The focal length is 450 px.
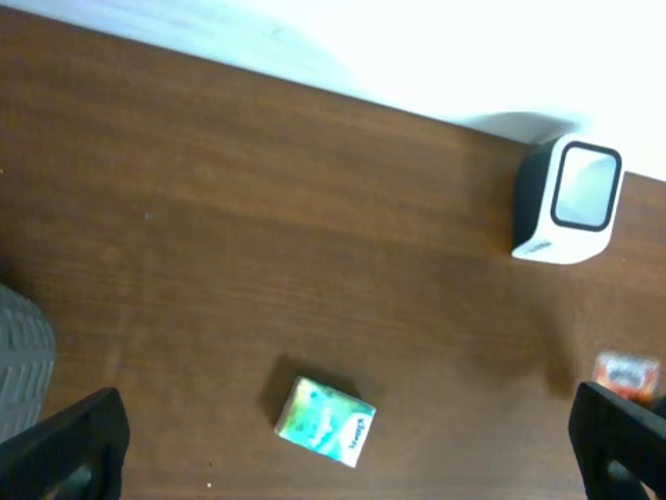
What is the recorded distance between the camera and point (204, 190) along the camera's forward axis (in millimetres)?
436

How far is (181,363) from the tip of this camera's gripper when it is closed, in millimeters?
342

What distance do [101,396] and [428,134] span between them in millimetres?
469

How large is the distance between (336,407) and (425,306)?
0.463 ft

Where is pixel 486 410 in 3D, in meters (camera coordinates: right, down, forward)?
(0.159, 0.166, 0.457)

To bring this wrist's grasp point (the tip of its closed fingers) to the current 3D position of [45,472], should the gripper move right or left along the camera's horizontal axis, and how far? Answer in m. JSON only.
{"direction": "left", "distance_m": 0.050}

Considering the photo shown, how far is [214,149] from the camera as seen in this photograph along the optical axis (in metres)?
0.446

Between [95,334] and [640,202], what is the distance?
635 mm

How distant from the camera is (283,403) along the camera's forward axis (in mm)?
415

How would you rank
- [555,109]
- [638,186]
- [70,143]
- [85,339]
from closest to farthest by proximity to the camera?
1. [85,339]
2. [70,143]
3. [555,109]
4. [638,186]

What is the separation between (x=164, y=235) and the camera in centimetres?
42.0

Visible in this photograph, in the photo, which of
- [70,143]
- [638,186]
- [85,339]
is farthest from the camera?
[638,186]

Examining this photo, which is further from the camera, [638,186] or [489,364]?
[638,186]

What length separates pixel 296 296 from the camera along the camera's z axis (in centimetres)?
43.6

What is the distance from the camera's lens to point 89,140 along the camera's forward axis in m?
0.422

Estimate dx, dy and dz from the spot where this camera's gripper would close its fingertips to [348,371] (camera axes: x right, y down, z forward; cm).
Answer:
(1.3, 8.3, 33.8)

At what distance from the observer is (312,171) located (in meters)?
0.465

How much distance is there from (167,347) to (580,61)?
0.445 metres

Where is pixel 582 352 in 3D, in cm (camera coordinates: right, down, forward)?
(28.3, 11.6, 49.6)

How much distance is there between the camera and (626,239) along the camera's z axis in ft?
1.774

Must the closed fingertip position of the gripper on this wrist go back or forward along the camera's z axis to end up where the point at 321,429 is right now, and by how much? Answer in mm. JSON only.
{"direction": "forward", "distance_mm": 291}

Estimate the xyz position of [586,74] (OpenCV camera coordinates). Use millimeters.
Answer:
(234, -162, 403)

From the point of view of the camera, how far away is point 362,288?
45.3cm

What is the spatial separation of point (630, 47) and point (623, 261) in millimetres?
272

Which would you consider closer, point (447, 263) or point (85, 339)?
point (85, 339)

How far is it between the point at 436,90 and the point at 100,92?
0.328m

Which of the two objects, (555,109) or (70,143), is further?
(555,109)
